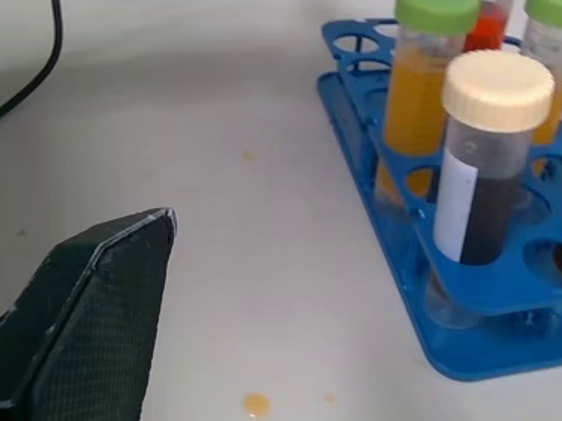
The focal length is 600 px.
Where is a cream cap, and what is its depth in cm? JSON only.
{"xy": [499, 92], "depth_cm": 17.9}
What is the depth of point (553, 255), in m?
0.24
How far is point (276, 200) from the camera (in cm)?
31.2
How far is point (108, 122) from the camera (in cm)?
35.4
